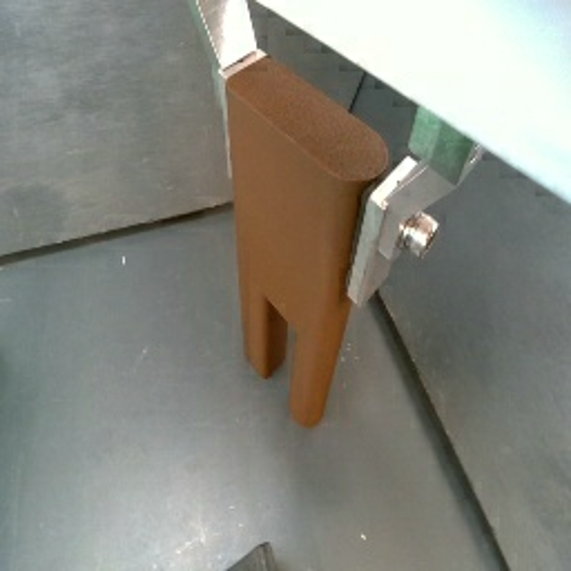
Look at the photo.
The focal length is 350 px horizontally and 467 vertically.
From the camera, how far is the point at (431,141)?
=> roughly 9.5 centimetres
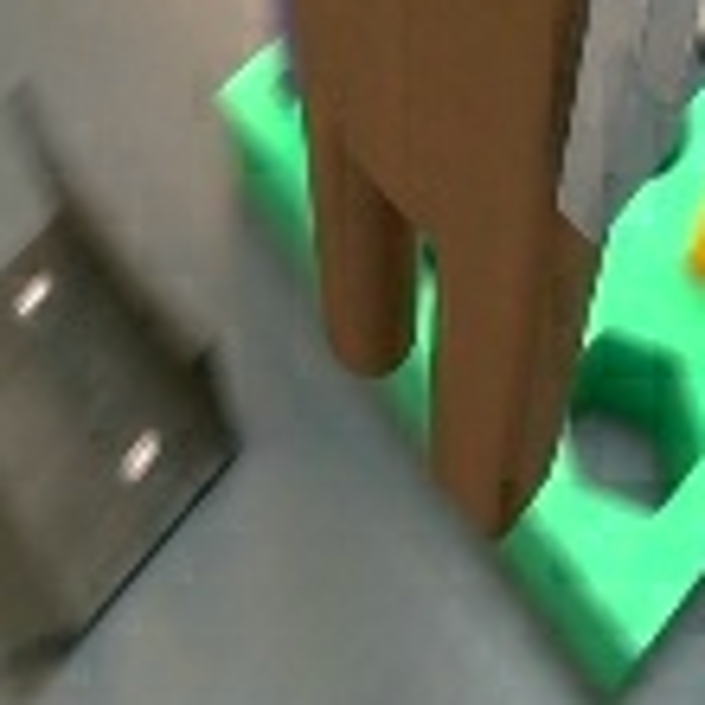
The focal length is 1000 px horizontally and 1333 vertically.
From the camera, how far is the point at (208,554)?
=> roughly 39.9 centimetres
